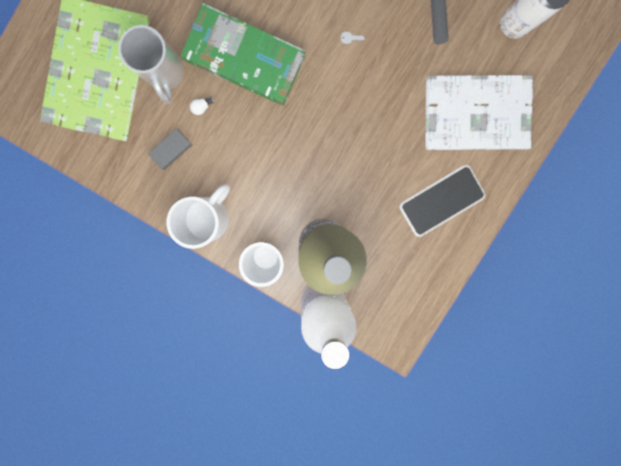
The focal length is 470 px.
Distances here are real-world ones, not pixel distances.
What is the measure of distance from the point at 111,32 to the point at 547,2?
0.69m

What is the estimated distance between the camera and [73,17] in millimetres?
784

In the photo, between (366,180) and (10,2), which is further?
(10,2)

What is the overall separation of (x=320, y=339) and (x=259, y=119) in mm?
412

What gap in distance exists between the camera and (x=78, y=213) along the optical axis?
145.5 cm

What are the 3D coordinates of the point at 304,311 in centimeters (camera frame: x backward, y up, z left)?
(-68.4, -11.4, 0.9)

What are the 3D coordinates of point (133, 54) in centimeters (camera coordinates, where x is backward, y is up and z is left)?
(-74.0, 28.2, 28.0)

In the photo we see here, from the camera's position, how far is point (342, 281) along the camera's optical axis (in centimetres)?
52.3

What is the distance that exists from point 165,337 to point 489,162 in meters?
1.12

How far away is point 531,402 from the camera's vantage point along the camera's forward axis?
1.54m

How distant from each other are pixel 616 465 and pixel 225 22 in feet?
5.89

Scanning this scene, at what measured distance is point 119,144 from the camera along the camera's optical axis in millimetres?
811

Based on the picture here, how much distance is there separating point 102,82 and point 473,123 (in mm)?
639

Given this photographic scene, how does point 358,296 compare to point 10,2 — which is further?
point 10,2

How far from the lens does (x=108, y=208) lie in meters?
1.46

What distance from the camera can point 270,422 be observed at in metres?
1.52

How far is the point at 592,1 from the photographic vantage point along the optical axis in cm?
81.1

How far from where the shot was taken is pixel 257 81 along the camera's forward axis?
77.3 centimetres

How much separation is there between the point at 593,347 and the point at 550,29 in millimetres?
1136

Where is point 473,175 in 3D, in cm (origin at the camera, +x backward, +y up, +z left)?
(-82.1, 10.1, -28.5)
